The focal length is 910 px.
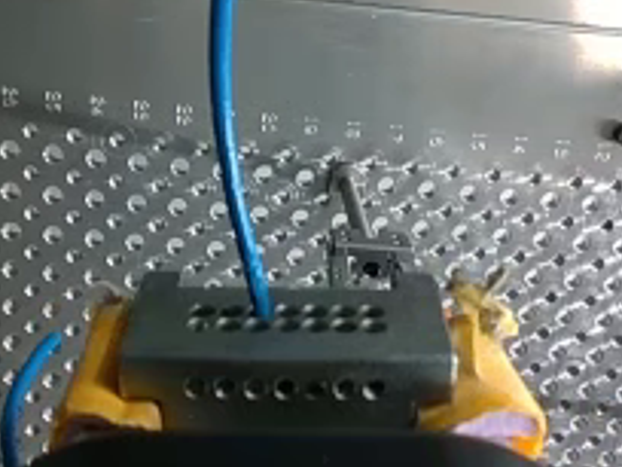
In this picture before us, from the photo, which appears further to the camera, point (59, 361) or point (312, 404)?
point (59, 361)

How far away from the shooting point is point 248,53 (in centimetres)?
42.1

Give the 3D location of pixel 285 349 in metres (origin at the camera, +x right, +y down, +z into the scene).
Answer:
(-0.003, 0.015, 0.119)

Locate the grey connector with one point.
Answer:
(285,337)

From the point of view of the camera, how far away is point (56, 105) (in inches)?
16.74

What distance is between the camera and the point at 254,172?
1.443 feet

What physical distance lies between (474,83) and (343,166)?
0.071 m

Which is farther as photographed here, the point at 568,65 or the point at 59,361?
the point at 59,361

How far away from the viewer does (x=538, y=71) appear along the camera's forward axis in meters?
0.430

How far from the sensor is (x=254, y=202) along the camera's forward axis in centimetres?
44.5

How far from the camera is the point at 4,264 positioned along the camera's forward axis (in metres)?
0.449

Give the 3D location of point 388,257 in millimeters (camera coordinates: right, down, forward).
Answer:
(28, 9, 328)

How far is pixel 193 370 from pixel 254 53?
319 mm

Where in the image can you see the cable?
(224, 102)

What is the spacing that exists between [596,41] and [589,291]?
124mm

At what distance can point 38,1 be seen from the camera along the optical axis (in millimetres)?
410

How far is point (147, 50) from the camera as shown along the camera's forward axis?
419mm

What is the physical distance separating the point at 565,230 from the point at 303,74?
151mm

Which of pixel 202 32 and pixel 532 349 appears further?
pixel 532 349
